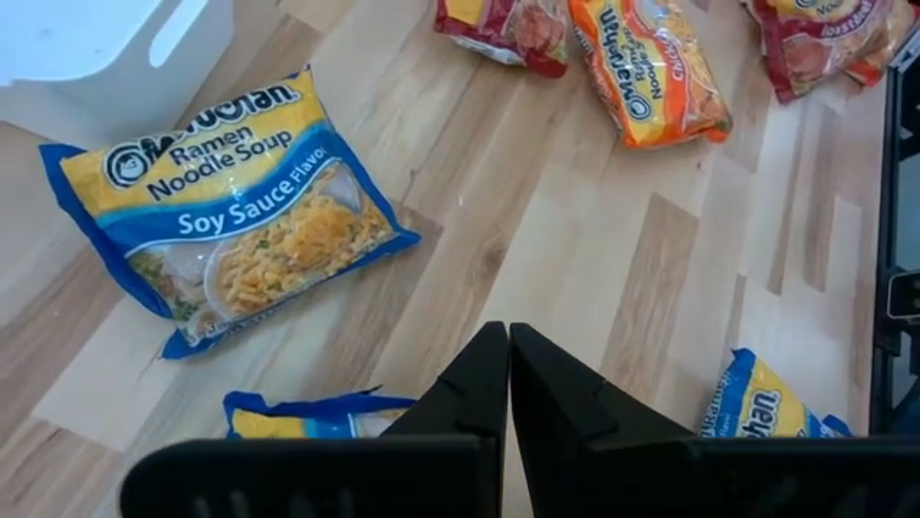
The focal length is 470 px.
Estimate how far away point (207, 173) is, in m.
0.217
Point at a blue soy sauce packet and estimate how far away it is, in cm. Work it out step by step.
Position in the image: (230, 216)
Opposite edges: (103, 256), (341, 137)
Size in pixels = sqrt((341 - 103)**2 + (256 - 137)**2) = 266 px
Real size ~ 12.6 cm
Distance from the camera = focal length * real size / size in pixels = 470 * 12.6 / 266 = 22.3 cm
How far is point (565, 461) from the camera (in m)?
0.066
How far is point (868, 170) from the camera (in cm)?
46.0
